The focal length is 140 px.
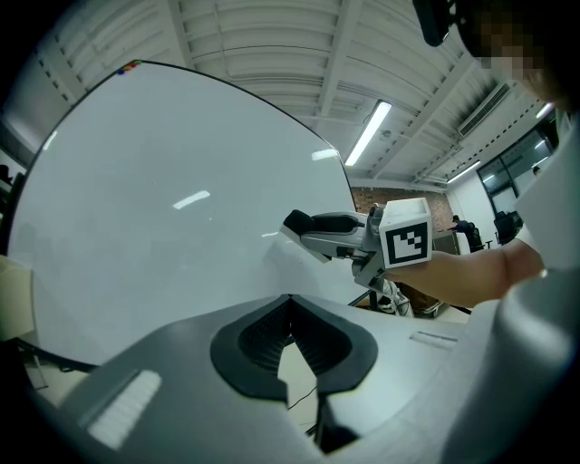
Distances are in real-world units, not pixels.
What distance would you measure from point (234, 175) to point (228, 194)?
0.058m

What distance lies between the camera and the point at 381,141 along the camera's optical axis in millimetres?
2356

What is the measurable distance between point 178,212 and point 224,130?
0.282 metres

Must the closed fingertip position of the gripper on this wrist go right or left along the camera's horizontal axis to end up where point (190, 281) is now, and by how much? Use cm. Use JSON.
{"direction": "left", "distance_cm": 18.1}

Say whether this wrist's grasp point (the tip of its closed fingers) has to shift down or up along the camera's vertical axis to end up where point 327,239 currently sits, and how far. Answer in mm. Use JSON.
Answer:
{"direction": "up", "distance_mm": 39}

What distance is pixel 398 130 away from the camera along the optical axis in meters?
1.952

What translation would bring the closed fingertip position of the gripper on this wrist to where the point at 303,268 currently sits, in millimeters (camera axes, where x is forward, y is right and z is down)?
(258, 26, 53)

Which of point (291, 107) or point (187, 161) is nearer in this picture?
point (187, 161)

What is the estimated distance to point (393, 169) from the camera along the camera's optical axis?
3184 millimetres

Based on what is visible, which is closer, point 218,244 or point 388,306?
point 218,244

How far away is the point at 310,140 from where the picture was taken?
0.645 m

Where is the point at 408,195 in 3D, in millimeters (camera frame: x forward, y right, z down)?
(3401, 3639, -1089)

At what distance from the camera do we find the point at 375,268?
180 millimetres

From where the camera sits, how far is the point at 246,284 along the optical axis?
0.855ft

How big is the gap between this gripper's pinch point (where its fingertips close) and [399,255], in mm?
137

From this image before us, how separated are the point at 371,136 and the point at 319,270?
2305mm

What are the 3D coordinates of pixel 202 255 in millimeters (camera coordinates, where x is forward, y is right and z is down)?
(223, -161, 45)

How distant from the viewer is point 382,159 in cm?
286.7

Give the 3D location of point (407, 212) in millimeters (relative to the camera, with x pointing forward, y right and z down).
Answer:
(144, 150, -23)

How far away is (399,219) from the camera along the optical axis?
0.140 metres

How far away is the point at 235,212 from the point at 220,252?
0.093 m

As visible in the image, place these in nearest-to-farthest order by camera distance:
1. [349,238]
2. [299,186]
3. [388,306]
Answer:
[349,238]
[299,186]
[388,306]

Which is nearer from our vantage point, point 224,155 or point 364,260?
point 364,260

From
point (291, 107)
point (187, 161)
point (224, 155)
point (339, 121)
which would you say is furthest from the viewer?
point (339, 121)

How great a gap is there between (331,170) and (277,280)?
2.057 ft

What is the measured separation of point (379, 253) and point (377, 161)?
4.005 metres

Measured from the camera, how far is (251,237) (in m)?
0.297
